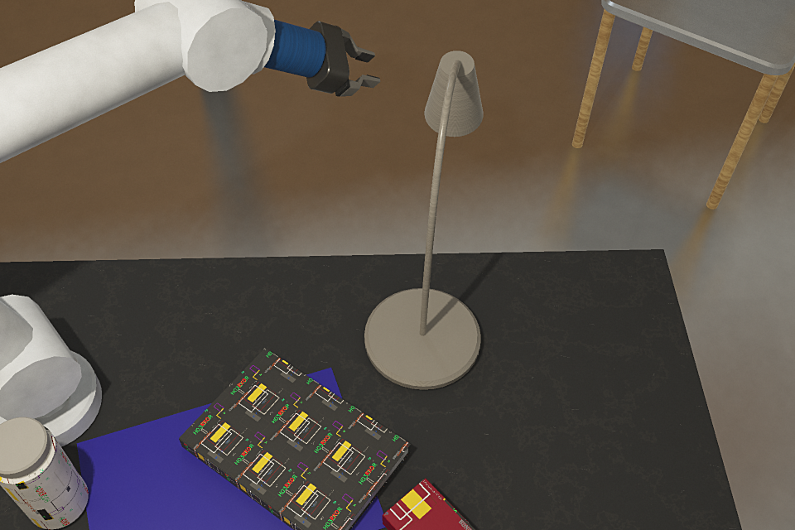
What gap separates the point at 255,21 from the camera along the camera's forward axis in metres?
0.91

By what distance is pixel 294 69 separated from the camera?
1002 mm

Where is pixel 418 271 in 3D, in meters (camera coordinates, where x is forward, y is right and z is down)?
(1.223, 0.030, 0.009)

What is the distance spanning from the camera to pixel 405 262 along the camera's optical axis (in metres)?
1.23

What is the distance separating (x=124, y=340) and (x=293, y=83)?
57.14 inches

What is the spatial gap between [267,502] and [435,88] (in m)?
0.52

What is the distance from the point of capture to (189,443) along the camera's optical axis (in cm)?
103.2

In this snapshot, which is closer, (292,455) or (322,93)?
(292,455)

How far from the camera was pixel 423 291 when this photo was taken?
106.6 cm

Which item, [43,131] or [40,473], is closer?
[43,131]

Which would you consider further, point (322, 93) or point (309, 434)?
point (322, 93)

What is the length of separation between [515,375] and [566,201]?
115.3 cm

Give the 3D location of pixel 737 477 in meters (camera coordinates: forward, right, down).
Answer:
(1.755, 0.687, 0.429)

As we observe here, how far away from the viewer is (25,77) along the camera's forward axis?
0.79m

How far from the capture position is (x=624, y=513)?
3.319 feet

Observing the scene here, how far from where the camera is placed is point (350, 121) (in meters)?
2.37

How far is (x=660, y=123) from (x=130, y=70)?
1824 millimetres

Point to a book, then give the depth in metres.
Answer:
[296,446], 1.031 metres
